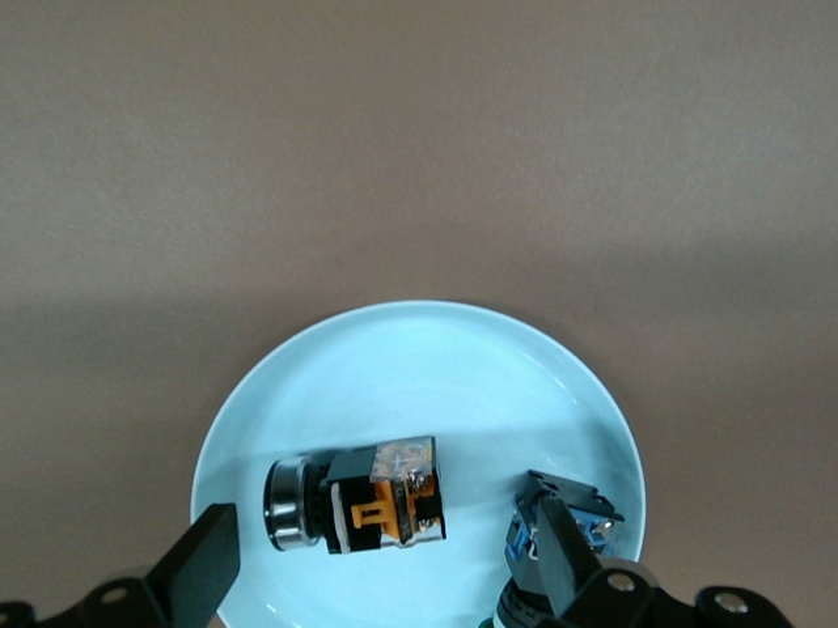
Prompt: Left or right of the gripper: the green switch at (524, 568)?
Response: Right for the green switch at (524, 568).

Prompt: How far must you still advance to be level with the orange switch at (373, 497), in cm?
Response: 2.3 cm.

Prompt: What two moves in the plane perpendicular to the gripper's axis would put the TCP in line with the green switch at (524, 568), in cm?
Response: It's 5.0 cm to the right and 3.9 cm down in the gripper's frame.

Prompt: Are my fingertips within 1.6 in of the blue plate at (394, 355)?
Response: no

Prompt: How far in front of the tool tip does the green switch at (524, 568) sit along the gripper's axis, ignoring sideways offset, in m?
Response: About 0.032 m.

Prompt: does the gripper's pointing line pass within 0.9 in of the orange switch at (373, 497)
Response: yes

